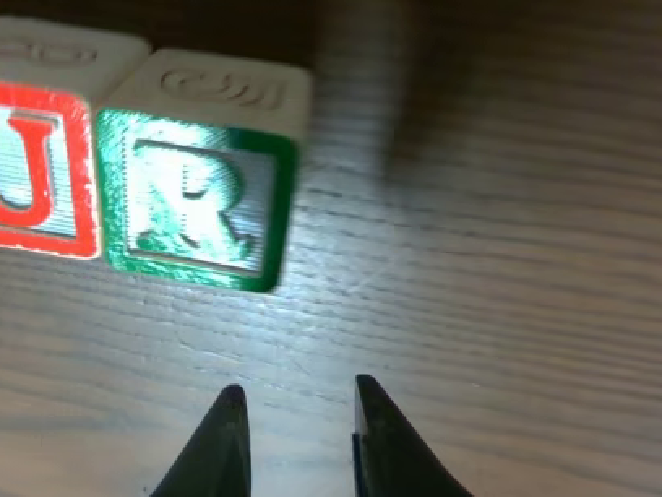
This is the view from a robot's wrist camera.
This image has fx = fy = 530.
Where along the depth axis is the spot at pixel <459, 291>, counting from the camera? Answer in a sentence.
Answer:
I'd say 12.7 centimeters.
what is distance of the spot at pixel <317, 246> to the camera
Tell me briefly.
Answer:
Roughly 12.0 centimeters from the viewpoint.
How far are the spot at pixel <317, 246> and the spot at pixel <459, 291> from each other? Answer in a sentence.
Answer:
My estimate is 3.5 centimeters.
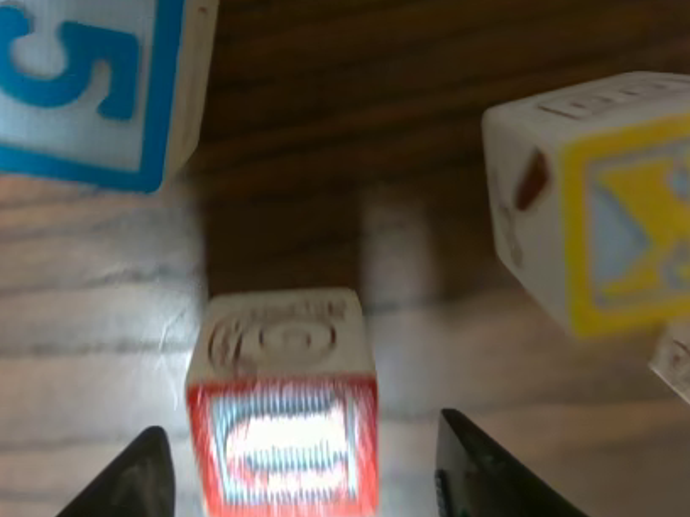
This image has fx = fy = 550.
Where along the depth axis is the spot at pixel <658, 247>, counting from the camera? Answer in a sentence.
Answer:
I'd say 7.9 centimeters.
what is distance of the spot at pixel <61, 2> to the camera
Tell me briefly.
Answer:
Roughly 6.1 centimeters from the viewpoint.
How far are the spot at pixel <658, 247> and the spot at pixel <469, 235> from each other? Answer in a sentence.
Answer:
My estimate is 3.6 centimeters.
